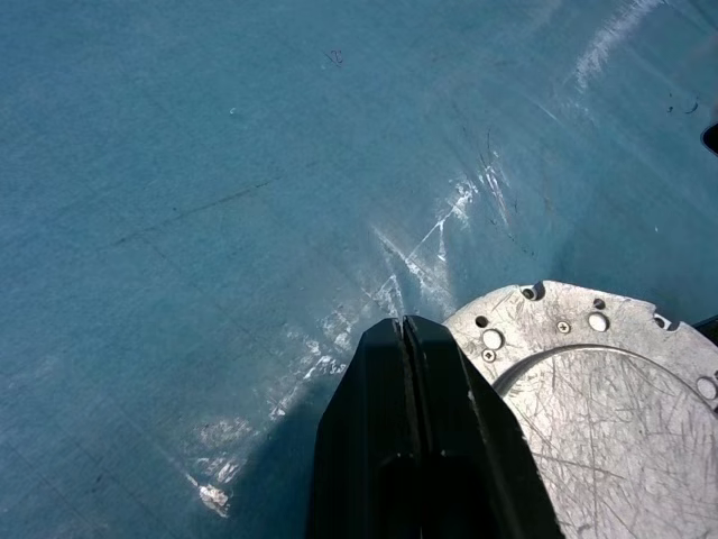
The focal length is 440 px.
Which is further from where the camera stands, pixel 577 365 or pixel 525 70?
pixel 525 70

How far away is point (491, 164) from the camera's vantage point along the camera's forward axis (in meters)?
0.18

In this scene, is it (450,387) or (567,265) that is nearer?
(450,387)

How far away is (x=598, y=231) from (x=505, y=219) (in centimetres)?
5.0

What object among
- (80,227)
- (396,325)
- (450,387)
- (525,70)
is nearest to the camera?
(450,387)

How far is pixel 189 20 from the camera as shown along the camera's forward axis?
6.31 inches

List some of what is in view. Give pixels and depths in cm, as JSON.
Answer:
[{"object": "lid", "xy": [607, 405], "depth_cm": 9.9}]

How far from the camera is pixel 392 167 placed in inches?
6.44

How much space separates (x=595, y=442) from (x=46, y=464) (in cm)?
11.7

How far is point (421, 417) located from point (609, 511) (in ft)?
0.17

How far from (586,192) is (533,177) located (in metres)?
0.03

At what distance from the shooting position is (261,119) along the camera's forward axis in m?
0.15

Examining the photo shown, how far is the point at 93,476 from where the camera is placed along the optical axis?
0.09m

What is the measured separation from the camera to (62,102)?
0.13 metres

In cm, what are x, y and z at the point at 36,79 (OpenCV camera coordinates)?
(-9.7, -5.8, 12.9)

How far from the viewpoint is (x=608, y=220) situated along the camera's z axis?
0.20 metres

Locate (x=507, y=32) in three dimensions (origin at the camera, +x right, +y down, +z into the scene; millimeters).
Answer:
(80, -131, 235)

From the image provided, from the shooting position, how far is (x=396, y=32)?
0.660 feet
